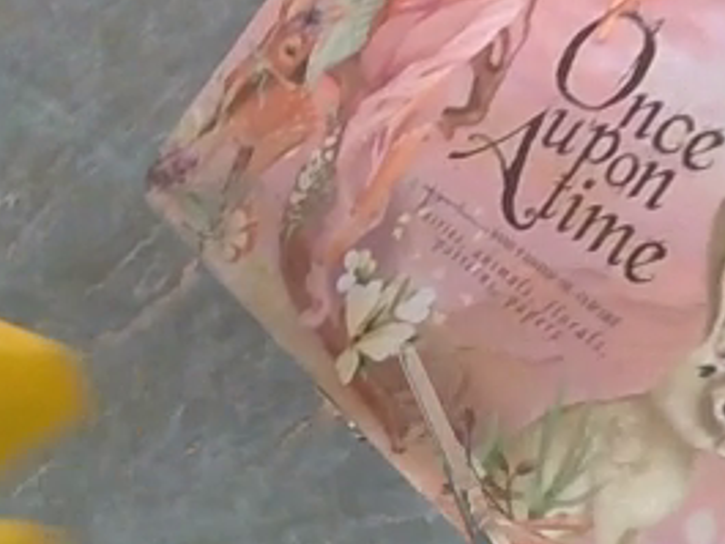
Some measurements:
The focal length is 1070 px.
estimated depth of the spot at <534, 66>: 27.1 cm
the spot at <225, 176> observed depth: 33.7 cm
camera proximity the spot at <644, 471> vs the spot at <313, 389>: the spot at <644, 471>
camera depth of the spot at <638, 438>: 21.7 cm
depth reading for the spot at <537, 280>: 24.8 cm
depth at the spot at <622, 228>: 23.7 cm
